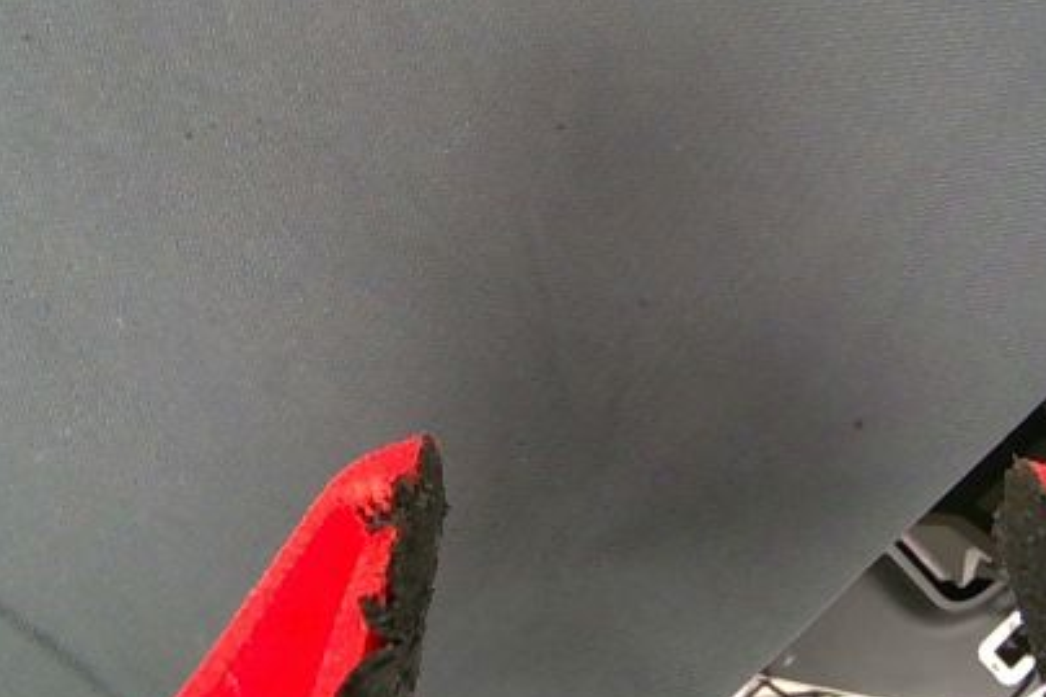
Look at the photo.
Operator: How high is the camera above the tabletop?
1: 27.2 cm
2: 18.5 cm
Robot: 2
